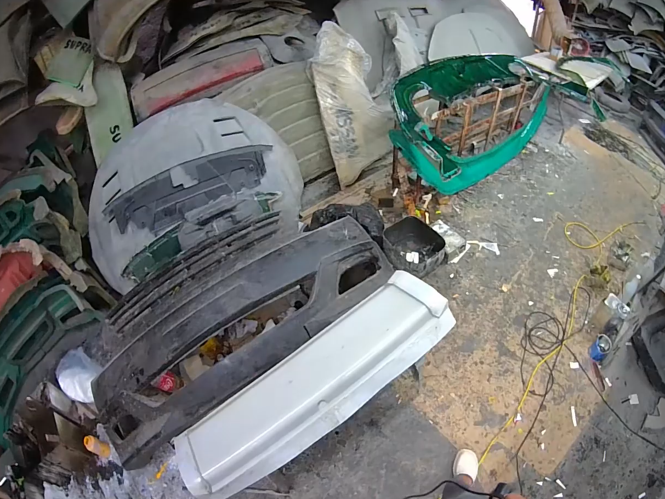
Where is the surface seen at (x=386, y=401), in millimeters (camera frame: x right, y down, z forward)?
(238, 739, 1504)

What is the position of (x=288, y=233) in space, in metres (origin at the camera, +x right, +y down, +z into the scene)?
(-0.214, -0.078, 1.614)

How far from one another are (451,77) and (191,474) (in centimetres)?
253.1

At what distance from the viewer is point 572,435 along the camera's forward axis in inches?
44.02

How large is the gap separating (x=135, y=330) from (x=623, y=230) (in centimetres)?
324.3

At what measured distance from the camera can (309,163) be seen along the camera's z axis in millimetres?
2400

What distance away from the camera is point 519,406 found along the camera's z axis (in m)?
1.291

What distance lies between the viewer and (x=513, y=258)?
189.9 cm

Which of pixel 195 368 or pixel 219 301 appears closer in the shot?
pixel 219 301

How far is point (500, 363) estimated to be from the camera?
147.6 centimetres

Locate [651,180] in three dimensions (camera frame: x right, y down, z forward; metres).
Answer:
(3.189, -0.832, 2.247)

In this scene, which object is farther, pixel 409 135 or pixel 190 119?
pixel 190 119

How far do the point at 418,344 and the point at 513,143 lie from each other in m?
2.262

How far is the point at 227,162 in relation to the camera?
2.032 metres

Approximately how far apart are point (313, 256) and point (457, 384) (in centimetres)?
91.0

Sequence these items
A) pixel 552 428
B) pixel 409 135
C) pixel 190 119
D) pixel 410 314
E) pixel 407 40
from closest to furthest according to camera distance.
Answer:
pixel 410 314 < pixel 552 428 < pixel 409 135 < pixel 190 119 < pixel 407 40

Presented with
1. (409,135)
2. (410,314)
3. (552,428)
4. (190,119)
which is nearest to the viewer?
(410,314)

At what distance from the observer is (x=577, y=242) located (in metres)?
1.883

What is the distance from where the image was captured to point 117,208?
5.906 feet

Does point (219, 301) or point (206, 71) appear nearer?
point (219, 301)

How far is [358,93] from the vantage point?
225.0 centimetres

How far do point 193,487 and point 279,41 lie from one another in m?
2.709

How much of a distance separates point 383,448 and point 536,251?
154.5cm
